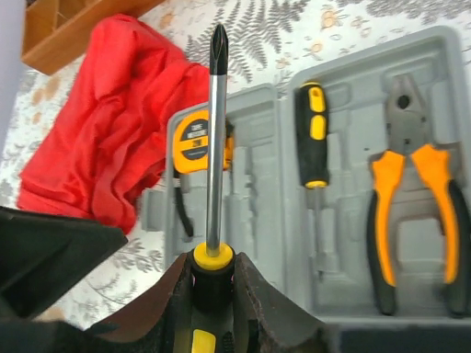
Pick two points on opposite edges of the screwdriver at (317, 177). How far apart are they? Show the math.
Actual span ≈ 2.1 cm
Endpoints: (300, 178), (328, 177)
Apparent span = √((328 - 300)² + (178 - 177)²) = 28 px
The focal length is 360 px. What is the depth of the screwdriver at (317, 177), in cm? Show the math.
Distance = focal length × actual span / apparent span = 360 × 2.1 / 28 = 27.0 cm
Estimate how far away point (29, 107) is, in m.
0.59
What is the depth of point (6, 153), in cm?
60.6
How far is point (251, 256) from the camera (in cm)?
30.7
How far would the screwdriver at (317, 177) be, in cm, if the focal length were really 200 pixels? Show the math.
Distance = focal length × actual span / apparent span = 200 × 2.1 / 28 = 15.0 cm
